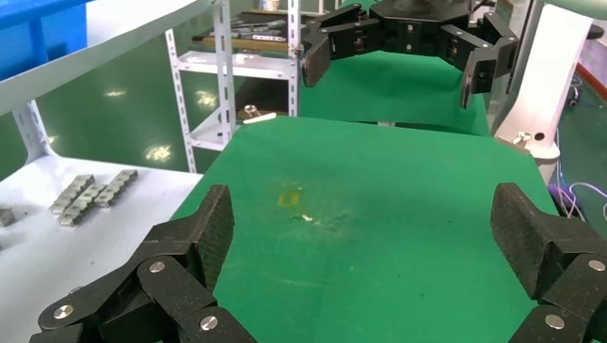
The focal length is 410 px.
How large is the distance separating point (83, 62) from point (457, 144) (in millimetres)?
646

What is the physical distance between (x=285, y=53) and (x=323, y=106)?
282 millimetres

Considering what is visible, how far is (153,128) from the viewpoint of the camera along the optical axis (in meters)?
2.49

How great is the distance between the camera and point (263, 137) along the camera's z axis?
79.7 cm

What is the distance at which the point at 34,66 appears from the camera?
357 millimetres

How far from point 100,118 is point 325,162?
2.28m

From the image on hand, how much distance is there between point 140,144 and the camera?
2348mm

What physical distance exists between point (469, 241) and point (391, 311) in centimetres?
17.6

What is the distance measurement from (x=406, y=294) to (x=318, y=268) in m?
0.11

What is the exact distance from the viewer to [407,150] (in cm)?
76.6

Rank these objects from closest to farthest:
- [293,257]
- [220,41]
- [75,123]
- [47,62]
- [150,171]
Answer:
1. [47,62]
2. [293,257]
3. [220,41]
4. [150,171]
5. [75,123]

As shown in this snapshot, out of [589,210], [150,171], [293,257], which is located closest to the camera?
[293,257]

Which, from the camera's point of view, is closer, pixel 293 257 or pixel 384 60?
pixel 293 257

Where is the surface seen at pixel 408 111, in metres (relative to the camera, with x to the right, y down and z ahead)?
(0.340, -0.193, 1.293)

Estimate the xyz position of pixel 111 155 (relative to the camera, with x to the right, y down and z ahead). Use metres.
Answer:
(-1.018, -0.086, 2.253)

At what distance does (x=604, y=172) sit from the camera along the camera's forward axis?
2226 mm

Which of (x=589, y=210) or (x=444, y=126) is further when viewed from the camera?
(x=589, y=210)

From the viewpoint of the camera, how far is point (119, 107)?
8.927 ft

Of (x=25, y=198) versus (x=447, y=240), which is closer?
(x=447, y=240)

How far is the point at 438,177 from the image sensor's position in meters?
0.69

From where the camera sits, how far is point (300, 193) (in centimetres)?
65.3

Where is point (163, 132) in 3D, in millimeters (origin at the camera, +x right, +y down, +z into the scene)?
(-814, -226, 2453)

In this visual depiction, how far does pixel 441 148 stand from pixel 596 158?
218.8cm
